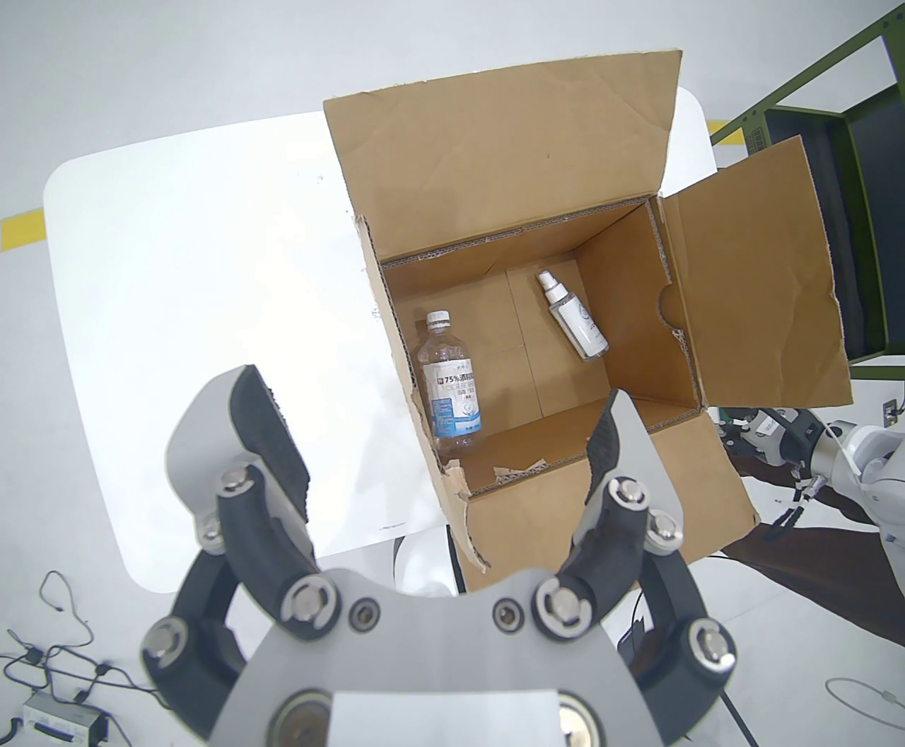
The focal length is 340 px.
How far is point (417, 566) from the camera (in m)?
0.79
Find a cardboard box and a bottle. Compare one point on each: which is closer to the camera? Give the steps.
Cardboard box: at (479, 182), depth ≈ 28.5 cm
Bottle: at (567, 310), depth ≈ 45.9 cm
Comparison: 28.5 < 45.9
Closer: cardboard box
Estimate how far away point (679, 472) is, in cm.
32.7
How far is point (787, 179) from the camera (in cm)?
24.4
